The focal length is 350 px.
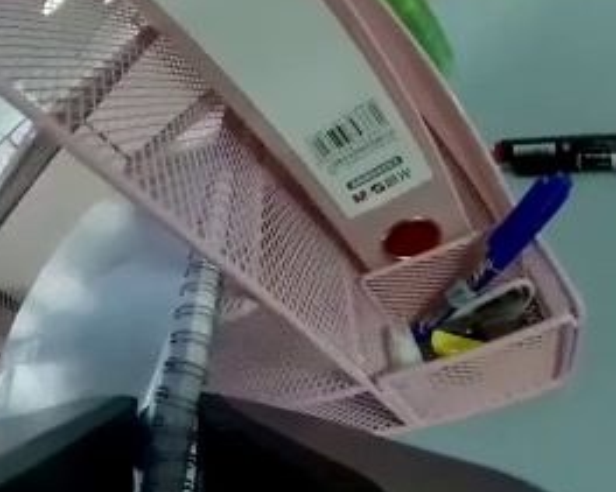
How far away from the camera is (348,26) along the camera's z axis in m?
0.112

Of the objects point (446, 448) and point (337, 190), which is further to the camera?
point (446, 448)

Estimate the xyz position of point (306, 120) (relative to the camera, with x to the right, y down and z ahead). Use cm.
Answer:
(0.1, -4.7, 13.2)

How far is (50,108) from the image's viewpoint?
65 mm

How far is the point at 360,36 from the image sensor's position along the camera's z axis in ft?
0.377

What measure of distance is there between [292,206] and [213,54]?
0.073 meters

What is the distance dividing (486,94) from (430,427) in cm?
29.9

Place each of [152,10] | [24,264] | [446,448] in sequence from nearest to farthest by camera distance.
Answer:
[152,10] → [446,448] → [24,264]

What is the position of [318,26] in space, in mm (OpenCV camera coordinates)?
(8, -72, 110)

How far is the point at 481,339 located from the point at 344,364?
9.3cm

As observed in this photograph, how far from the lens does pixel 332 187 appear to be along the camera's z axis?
0.155 meters

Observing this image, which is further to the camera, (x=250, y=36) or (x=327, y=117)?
(x=327, y=117)

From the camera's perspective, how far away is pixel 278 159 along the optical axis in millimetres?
144

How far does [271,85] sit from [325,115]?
0.024m

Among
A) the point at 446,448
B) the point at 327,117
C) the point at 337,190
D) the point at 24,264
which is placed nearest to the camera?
the point at 327,117

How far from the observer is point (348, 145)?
0.467ft

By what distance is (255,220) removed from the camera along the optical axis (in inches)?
5.08

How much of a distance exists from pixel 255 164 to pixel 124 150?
67mm

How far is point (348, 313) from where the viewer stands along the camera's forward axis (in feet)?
0.544

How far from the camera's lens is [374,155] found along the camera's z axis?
0.480 feet

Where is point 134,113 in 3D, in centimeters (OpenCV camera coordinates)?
(-5.0, -4.1, 9.2)

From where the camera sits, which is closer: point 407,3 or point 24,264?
point 407,3
